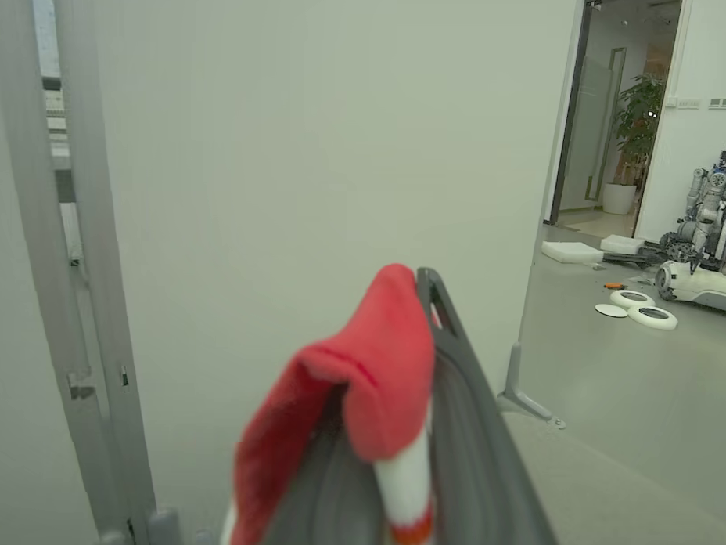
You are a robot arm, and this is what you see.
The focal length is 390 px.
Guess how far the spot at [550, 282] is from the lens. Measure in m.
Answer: 2.248 m
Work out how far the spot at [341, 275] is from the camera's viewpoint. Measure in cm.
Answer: 69.9 cm
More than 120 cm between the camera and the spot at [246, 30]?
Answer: no
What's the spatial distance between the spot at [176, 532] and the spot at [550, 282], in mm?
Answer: 2193 mm
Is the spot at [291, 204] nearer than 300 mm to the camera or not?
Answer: no
